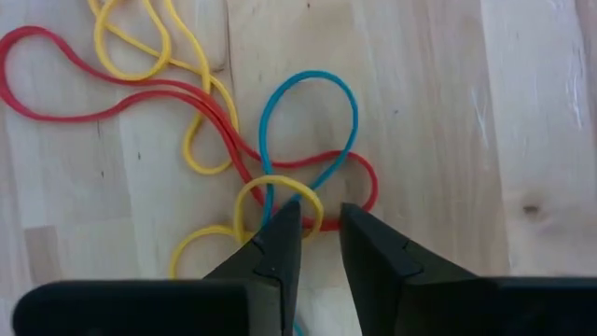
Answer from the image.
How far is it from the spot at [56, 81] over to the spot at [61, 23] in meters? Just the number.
0.021
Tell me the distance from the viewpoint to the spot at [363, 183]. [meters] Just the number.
0.107
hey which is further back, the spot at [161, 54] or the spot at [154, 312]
spot at [161, 54]
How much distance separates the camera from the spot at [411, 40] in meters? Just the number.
0.105
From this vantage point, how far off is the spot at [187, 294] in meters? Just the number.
0.034
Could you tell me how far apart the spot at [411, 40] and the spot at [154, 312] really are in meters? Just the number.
0.108
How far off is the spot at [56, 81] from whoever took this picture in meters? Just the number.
0.112
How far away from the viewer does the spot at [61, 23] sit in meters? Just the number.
0.111
